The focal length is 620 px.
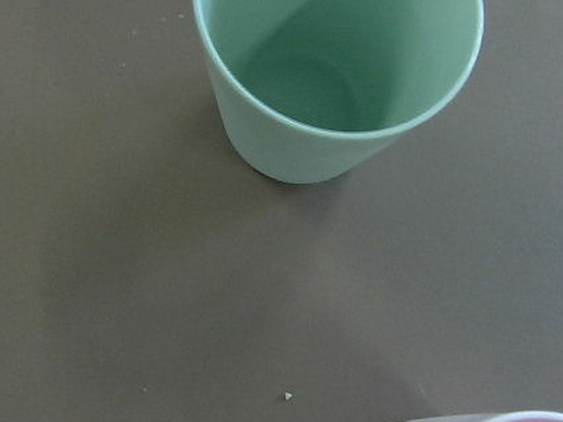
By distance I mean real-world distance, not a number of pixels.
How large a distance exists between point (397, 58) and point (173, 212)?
94mm

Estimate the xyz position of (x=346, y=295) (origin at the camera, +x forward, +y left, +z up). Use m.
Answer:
(0.224, -0.024, -0.031)

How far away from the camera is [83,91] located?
22.9 cm

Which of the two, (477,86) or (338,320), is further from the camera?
(477,86)

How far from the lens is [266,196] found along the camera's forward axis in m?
0.229

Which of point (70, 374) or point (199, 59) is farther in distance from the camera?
point (199, 59)

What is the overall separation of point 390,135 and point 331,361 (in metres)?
0.098

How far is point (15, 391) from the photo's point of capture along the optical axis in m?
0.204

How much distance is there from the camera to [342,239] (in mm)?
229

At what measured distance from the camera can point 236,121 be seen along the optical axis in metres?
0.181

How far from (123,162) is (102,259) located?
35mm

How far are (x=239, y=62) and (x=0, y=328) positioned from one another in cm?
12.1

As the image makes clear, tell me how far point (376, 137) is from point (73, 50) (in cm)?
13.4

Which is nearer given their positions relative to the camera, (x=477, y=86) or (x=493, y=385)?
(x=493, y=385)

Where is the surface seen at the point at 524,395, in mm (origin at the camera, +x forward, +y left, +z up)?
(224, -90, -69)

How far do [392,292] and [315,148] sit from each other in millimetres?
86

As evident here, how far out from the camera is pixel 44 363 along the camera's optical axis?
0.207 m

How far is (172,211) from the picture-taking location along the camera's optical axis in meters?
0.224

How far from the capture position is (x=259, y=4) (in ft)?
0.689

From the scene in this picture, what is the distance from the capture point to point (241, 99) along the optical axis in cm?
15.1

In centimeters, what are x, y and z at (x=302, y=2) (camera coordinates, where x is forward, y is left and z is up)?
(21.7, -0.7, 7.2)
